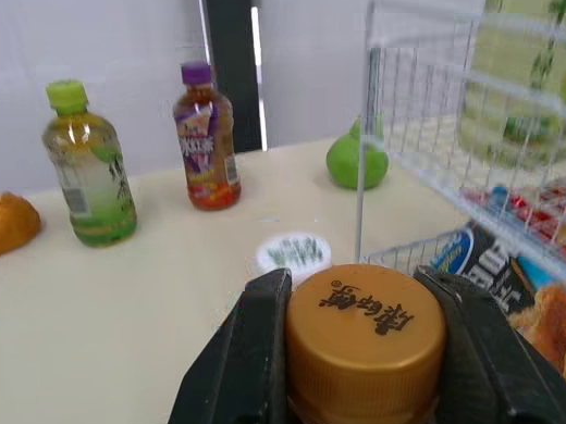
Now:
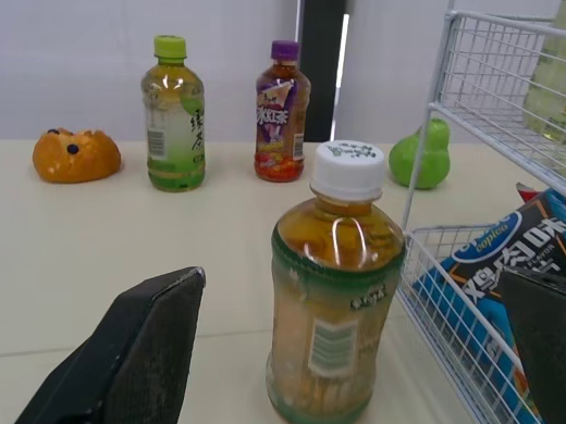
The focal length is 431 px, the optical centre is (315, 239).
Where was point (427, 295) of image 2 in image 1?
hidden
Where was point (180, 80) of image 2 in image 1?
[86, 129]
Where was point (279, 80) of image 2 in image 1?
[197, 107]
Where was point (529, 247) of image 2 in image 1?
[486, 273]
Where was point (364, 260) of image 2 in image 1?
hidden
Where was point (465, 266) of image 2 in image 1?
hidden
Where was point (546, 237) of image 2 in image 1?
[502, 262]
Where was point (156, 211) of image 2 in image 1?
[91, 275]
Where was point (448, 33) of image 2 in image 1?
[370, 67]
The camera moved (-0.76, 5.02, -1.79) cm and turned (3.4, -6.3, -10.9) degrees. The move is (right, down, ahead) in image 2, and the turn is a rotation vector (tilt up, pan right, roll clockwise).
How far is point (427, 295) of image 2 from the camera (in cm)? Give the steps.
In image 1: hidden, so can't triangulate
Depth by eye ≈ 30.7 cm
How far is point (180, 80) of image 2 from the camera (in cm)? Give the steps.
In image 1: (86, 129)
Lens distortion: small
With the camera's turn undone = (86, 129) rotated by (-3.4, 6.3, 10.9) degrees = (167, 126)
Parallax in y = 126 − 80 = 46 px
Pixels from centre = 126 − 239 = -113 px
Depth = (focal length × move down − pixels from centre × move ahead) / parallax = (431 × 5.02 − (-113) × (-1.79)) / 46 = (2163.62 − 202.27) / 46 = 1961.35 / 46 = 42.6 cm
